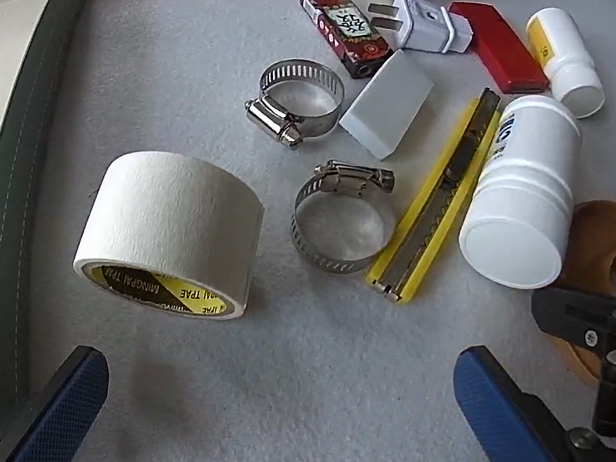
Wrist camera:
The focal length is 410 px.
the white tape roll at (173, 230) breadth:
4.2 cm
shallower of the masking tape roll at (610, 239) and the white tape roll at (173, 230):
the white tape roll
